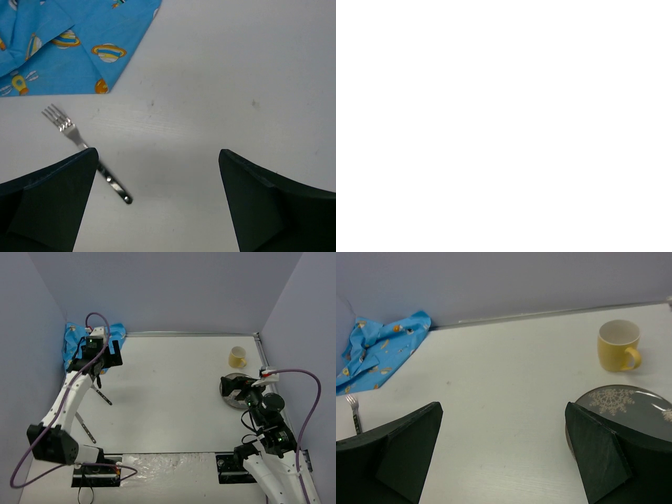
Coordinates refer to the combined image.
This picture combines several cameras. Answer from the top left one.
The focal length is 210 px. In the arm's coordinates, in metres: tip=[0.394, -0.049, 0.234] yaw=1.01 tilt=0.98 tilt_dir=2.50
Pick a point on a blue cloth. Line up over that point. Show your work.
Blue cloth: pixel (67, 42)
Where the gripper would land: (148, 149)
Offset right in the image: about -0.145 m
Offset up in the image: about 0.189 m
Image right, in the arm's axes = (cos(yaw), sin(yaw)) = (cos(1.01), sin(1.01)) = (0.532, 0.847)
Image up, in the arm's axes = (-sin(yaw), cos(yaw)) = (-0.847, 0.532)
Move = offset right * image right + offset up * image up = -0.145 * (0.532, 0.847) + 0.189 * (-0.847, 0.532) = (-0.237, -0.022) m
New position = tip + move = (0.394, -0.049) + (-0.237, -0.022) = (0.157, -0.071) m
Length of the move = sqrt((-0.237)^2 + (-0.022)^2) = 0.238 m
Lined up before the move (within 0.02 m)? 0.238 >= 0.02, so no
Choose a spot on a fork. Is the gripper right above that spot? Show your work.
Fork: pixel (79, 139)
Where the gripper would land: (148, 149)
Offset right in the image: about -0.119 m
Offset up in the image: about 0.017 m
Image right, in the arm's axes = (cos(yaw), sin(yaw)) = (cos(1.01), sin(1.01)) = (0.532, 0.847)
Image up, in the arm's axes = (-sin(yaw), cos(yaw)) = (-0.847, 0.532)
Move = offset right * image right + offset up * image up = -0.119 * (0.532, 0.847) + 0.017 * (-0.847, 0.532) = (-0.078, -0.092) m
New position = tip + move = (0.394, -0.049) + (-0.078, -0.092) = (0.316, -0.141) m
Length of the move = sqrt((-0.078)^2 + (-0.092)^2) = 0.121 m
Lined up (within 0.02 m)? 0.121 >= 0.02, so no
